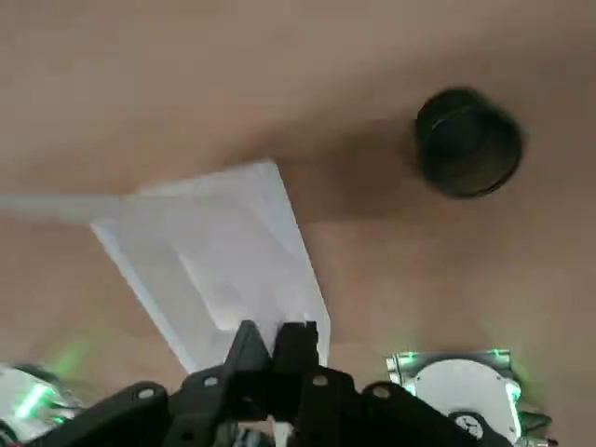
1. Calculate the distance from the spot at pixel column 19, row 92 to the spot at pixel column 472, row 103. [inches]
22.7
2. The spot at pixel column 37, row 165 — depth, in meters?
0.557
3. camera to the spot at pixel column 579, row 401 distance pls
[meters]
0.590
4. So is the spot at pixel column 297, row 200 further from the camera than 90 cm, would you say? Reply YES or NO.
NO.
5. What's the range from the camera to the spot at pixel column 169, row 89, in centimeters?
45.0
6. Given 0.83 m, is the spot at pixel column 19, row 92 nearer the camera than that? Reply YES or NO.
YES.
